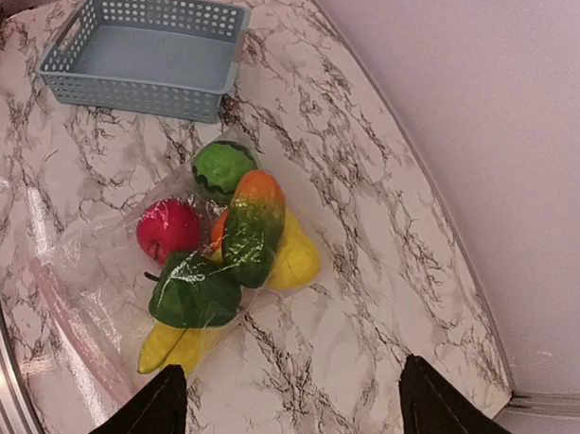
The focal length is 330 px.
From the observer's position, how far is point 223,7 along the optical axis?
46.1cm

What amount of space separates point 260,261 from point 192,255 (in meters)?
0.069

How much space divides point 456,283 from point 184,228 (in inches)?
17.62

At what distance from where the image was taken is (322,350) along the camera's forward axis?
0.408 m

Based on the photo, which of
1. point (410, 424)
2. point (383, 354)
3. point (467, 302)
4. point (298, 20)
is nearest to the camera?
point (410, 424)

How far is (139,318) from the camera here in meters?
0.355

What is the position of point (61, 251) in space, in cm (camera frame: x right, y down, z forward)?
(-29.4, 4.4, 34.9)

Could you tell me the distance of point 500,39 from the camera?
36.0 centimetres

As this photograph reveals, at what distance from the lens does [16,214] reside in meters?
0.340

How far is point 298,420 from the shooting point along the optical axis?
0.368 meters

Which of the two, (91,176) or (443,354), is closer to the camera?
(91,176)

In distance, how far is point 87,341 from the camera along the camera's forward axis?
0.325m

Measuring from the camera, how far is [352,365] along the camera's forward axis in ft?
1.353

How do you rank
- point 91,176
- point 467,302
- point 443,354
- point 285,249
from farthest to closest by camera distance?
point 467,302 → point 443,354 → point 91,176 → point 285,249

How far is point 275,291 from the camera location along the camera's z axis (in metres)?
0.416

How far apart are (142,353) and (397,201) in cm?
43.6

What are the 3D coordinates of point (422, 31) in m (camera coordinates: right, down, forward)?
(0.233, -0.325, 0.478)

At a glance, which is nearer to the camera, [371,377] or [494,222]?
[371,377]

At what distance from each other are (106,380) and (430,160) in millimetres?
626

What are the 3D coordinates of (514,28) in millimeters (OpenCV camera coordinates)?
(321, -269, 335)

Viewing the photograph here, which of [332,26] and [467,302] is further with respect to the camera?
[332,26]

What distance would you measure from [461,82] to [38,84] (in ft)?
2.321

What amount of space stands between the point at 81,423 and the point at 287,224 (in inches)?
14.07
